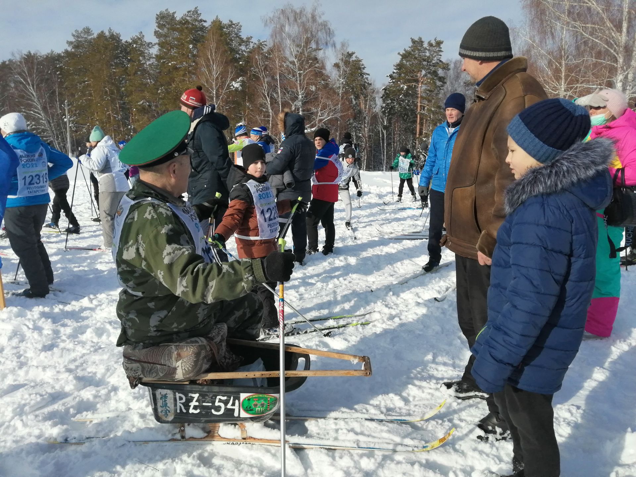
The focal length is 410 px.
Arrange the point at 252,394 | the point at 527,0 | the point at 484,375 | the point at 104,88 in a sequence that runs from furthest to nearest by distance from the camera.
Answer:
the point at 104,88 → the point at 527,0 → the point at 252,394 → the point at 484,375

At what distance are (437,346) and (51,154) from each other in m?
5.25

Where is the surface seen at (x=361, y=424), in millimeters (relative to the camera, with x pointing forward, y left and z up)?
(2553, -268, -1153)

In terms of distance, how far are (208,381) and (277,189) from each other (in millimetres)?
3795

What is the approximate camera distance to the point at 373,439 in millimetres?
2402

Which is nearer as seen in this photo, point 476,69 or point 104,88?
point 476,69

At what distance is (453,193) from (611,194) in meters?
0.88

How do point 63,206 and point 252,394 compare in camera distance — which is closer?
point 252,394

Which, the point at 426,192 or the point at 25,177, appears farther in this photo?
the point at 426,192

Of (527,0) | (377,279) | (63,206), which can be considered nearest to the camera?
(377,279)

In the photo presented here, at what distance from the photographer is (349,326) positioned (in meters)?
4.08

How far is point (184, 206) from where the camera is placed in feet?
7.62

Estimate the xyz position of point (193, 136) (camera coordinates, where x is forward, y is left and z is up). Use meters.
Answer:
(4.63, 1.40, 1.15)

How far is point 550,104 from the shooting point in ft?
5.49

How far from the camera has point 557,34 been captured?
68.0 ft

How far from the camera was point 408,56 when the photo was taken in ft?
116

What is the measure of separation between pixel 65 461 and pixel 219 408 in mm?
885

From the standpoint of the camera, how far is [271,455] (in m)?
2.29

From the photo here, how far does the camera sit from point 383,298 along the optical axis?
193 inches

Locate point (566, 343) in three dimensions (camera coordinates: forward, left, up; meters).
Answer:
(1.67, -1.01, -0.43)

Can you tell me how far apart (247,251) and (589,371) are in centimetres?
313

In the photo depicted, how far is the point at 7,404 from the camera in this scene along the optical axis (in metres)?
2.78

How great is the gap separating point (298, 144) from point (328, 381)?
3535 millimetres
